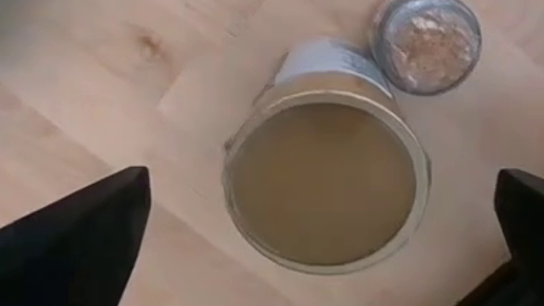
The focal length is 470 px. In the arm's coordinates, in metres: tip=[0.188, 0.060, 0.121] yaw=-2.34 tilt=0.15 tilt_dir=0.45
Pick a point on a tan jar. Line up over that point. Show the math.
Tan jar: pixel (326, 181)
Where the gripper would land: (329, 142)
Offset right in the image ≈ 0.000 m
Offset up in the image ≈ -0.011 m
Image right, in the arm's axes = (cos(yaw), sin(yaw)) = (cos(-2.34), sin(-2.34)) = (-0.696, -0.718)
Image up, in the arm's axes = (-sin(yaw), cos(yaw)) = (0.718, -0.696)
Move = offset right * image right + offset up * image up = 0.000 * (-0.696, -0.718) + (-0.011) * (0.718, -0.696) = (-0.008, 0.008) m
Target = tip + move = (0.188, 0.060) + (-0.008, 0.008) = (0.180, 0.068) m
Length of the move = sqrt((-0.008)^2 + 0.008^2) = 0.011 m
Lined up before the move (within 0.02 m)? 0.011 < 0.02, so yes
